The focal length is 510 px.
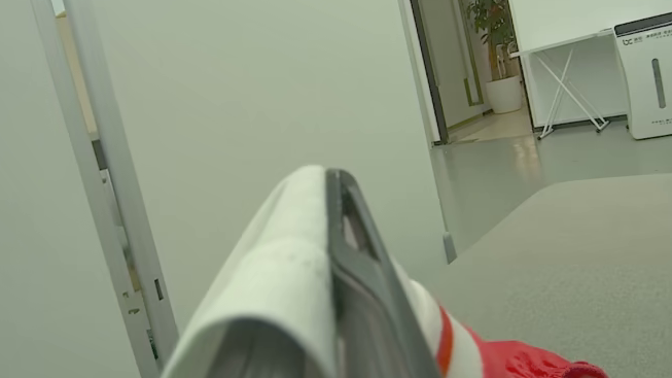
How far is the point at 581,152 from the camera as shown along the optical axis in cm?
337.2

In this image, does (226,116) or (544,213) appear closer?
(226,116)

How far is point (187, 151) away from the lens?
2.855 ft

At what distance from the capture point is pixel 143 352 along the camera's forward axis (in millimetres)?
789

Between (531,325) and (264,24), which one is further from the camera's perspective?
(264,24)

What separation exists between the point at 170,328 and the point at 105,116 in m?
0.355

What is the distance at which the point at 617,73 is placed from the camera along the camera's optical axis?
12.007 feet

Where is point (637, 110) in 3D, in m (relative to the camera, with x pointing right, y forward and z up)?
(1.895, 3.231, 0.494)

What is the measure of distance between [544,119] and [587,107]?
30.6 cm

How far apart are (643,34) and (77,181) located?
335.8 cm

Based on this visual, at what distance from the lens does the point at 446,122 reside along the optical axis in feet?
15.542

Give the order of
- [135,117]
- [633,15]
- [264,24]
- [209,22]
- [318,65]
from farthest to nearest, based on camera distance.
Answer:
[633,15], [318,65], [264,24], [209,22], [135,117]

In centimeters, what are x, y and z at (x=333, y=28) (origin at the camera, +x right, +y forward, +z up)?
(-0.4, 121.5, 39.2)

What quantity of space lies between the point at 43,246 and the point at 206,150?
31.7 cm

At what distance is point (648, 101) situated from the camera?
3186 mm

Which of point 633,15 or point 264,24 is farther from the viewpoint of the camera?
point 633,15

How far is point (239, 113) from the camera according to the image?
3.169 ft

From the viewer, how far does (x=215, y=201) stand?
0.910 m

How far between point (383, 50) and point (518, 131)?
3.448 meters

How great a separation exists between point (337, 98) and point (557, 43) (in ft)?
10.136

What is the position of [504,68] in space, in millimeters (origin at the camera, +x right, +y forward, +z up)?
(1538, 4639, 1100)

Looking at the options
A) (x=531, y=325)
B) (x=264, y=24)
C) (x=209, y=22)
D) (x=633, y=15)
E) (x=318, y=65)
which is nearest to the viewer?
(x=531, y=325)

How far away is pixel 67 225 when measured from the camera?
706 mm
